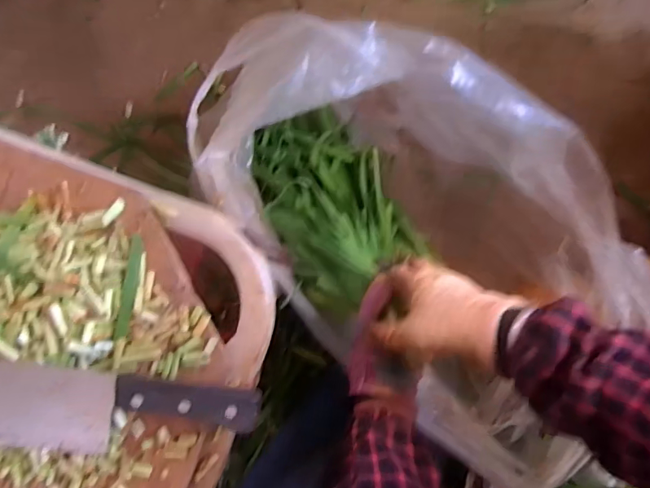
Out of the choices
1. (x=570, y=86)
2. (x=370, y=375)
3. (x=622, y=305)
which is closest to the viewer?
(x=370, y=375)

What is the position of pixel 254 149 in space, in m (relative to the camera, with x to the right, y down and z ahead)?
(-0.091, -0.122, 0.629)

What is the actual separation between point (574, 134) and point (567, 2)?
0.942 ft

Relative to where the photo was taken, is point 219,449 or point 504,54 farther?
point 504,54

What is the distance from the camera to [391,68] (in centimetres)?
50.9

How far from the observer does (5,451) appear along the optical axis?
36.2cm

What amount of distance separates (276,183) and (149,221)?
9.45 inches

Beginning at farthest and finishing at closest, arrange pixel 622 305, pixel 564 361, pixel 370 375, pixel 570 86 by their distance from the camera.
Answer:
1. pixel 570 86
2. pixel 622 305
3. pixel 370 375
4. pixel 564 361

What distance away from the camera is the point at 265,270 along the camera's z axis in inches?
14.94

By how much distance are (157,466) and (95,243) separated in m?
0.169

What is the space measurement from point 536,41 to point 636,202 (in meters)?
0.272

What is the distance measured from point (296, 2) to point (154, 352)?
57.8 centimetres

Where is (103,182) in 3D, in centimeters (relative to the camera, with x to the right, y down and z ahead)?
(-16.9, -4.7, 37.3)

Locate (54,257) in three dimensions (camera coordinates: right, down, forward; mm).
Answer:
(-197, 10, 359)

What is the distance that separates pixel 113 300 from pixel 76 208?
79 mm

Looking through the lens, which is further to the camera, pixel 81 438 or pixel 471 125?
pixel 471 125

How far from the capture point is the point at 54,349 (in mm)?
345

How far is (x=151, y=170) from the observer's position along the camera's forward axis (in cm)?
72.3

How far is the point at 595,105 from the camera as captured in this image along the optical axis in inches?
27.27

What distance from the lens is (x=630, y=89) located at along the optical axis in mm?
685

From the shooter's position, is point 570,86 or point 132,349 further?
point 570,86

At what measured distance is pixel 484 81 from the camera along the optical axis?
49.1 centimetres

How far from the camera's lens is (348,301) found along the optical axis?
0.520 m
